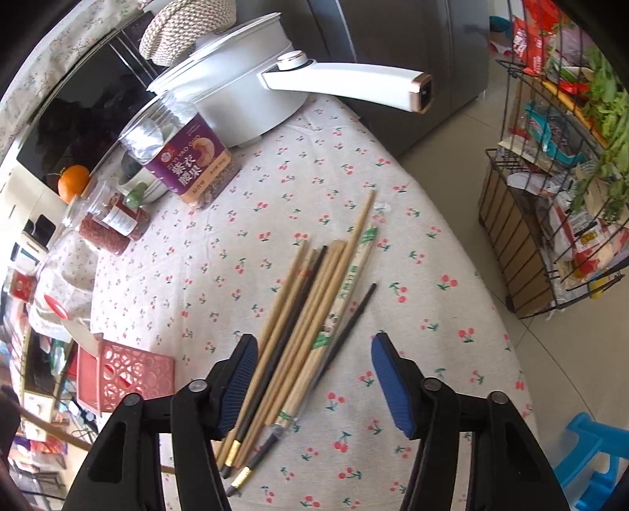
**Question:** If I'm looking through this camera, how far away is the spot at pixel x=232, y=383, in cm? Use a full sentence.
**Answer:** Measured from the camera, the spot at pixel x=232, y=383 is 8.0 cm away.

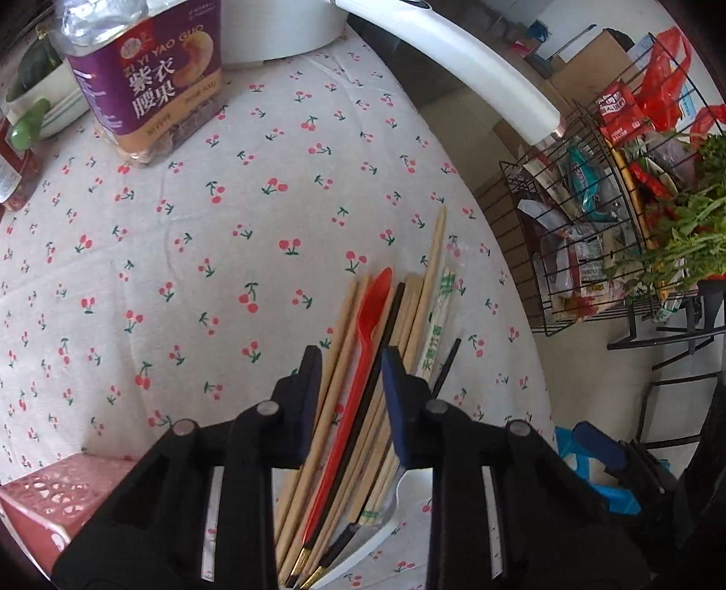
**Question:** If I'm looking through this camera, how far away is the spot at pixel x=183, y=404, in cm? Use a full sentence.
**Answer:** Measured from the camera, the spot at pixel x=183, y=404 is 13.2 cm away.

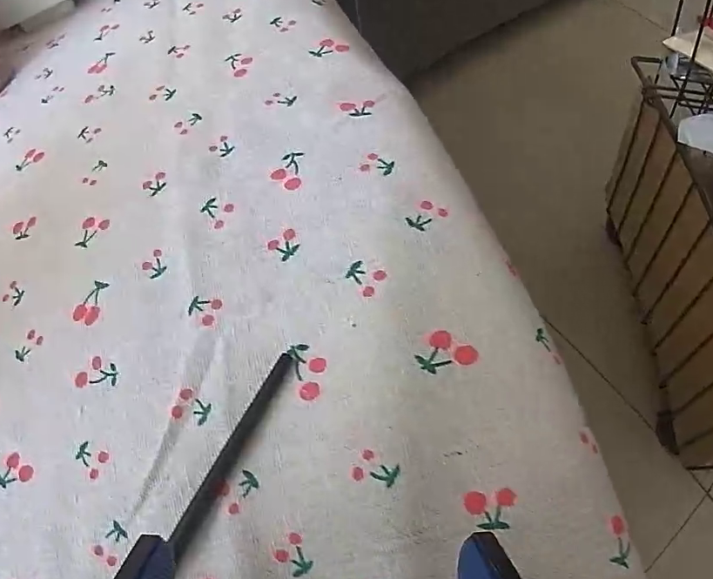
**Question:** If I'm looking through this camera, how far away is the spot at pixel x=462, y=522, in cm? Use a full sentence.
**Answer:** Measured from the camera, the spot at pixel x=462, y=522 is 12.7 cm away.

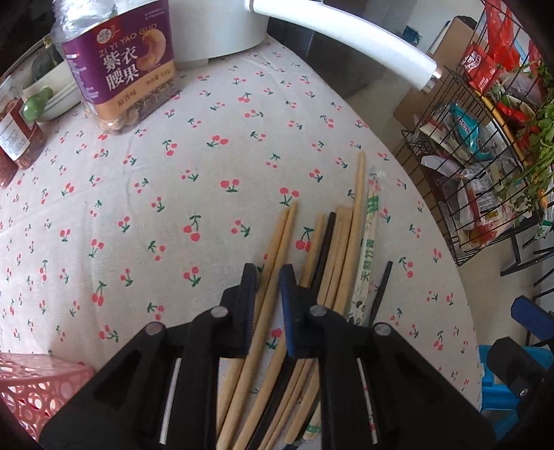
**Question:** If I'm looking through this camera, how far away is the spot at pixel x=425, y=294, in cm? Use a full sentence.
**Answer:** Measured from the camera, the spot at pixel x=425, y=294 is 12.8 cm away.

